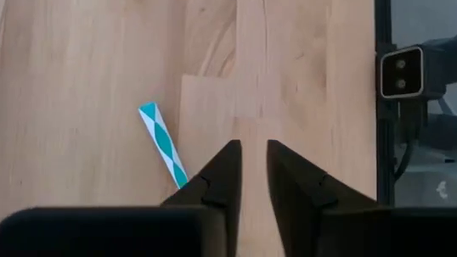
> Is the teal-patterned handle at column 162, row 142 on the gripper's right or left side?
Left
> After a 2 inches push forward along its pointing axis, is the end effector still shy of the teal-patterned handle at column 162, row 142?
Yep
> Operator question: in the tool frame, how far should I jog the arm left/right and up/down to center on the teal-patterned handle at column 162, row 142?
Left: 2.5 inches, down: 1.9 inches
